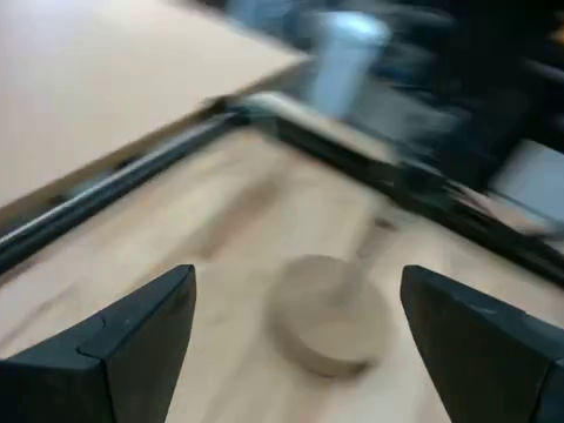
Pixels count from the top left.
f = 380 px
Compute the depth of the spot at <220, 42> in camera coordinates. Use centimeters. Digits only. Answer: 92.0
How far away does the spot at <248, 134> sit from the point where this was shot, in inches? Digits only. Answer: 26.4
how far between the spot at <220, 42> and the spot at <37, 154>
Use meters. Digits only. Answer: 0.582
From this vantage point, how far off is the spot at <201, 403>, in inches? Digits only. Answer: 13.0
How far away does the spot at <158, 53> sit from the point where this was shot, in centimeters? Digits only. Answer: 78.1
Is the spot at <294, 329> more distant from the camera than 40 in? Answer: no
